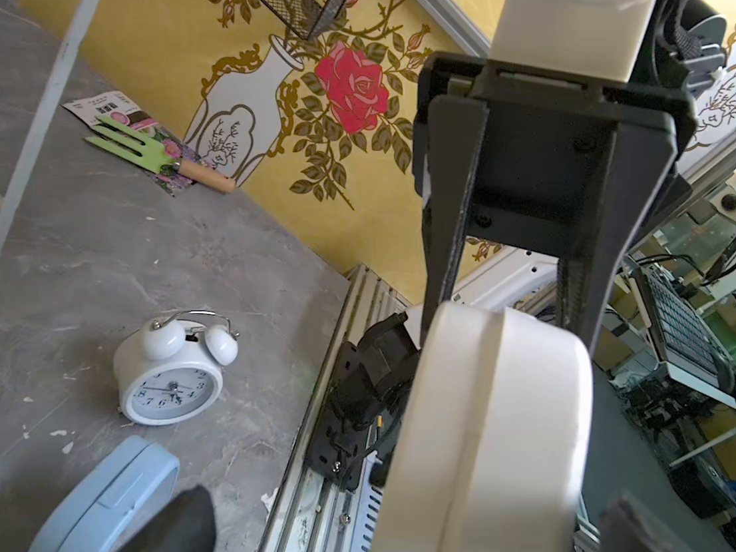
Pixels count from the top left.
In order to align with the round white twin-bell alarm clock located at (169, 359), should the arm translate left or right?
left

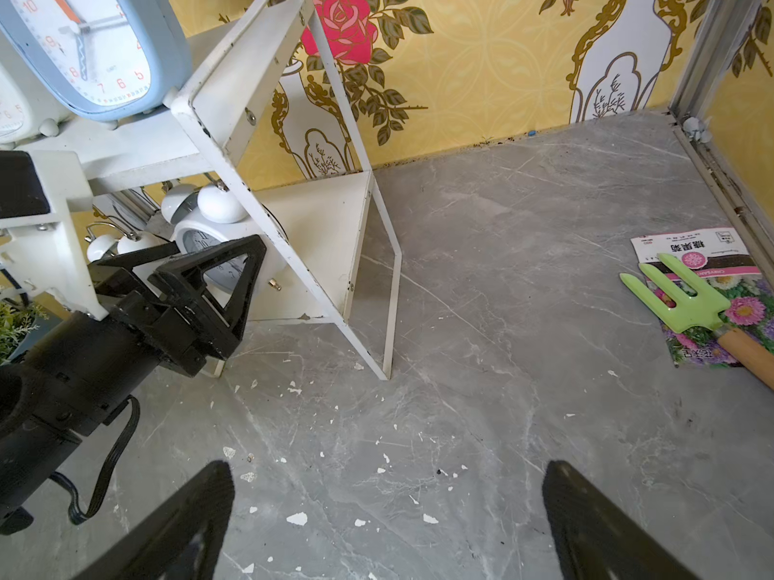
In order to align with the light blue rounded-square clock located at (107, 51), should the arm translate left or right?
left

